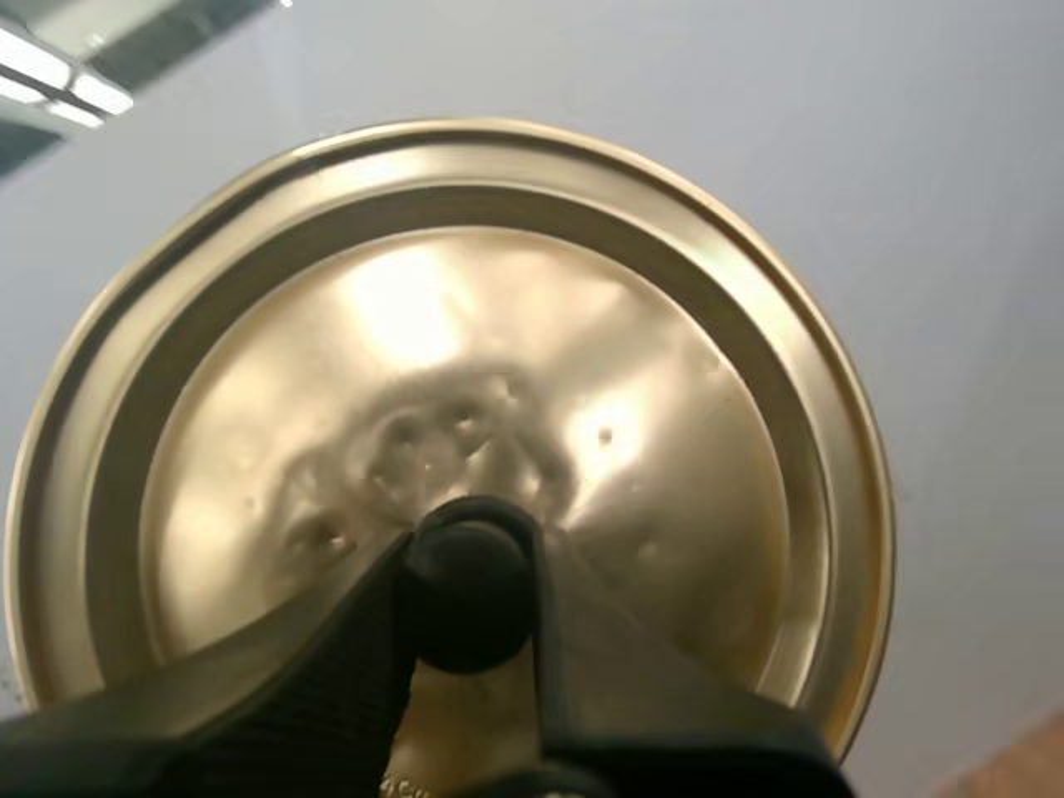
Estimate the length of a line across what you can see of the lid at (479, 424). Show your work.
True size ≈ 16.4 cm
Edge pixels: (43, 398), (880, 449)
Apparent size = √((880 − 43)² + (449 − 398)²) = 839 px
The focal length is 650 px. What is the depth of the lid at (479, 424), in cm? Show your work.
Depth = focal length × true size ÷ apparent size = 650 × 16.4 ÷ 839 = 12.7 cm
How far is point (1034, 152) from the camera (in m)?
0.437
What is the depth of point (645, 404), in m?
0.137
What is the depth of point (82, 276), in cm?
42.3
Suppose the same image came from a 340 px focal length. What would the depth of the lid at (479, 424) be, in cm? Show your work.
Depth = focal length × true size ÷ apparent size = 340 × 16.4 ÷ 839 = 6.6 cm
